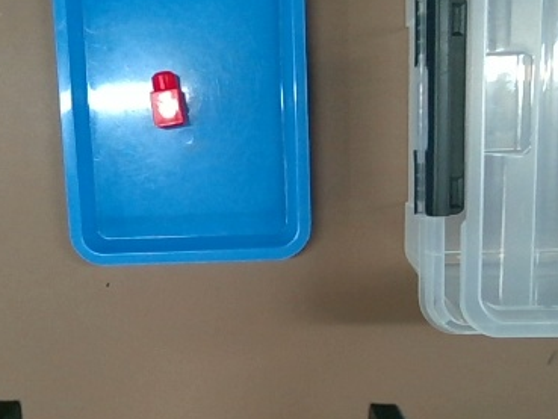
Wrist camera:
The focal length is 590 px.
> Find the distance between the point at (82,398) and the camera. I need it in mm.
677
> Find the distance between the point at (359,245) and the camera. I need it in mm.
670
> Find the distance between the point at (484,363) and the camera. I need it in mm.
693
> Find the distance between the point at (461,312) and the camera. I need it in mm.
503
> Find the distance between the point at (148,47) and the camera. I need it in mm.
634
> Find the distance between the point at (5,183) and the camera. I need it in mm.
644
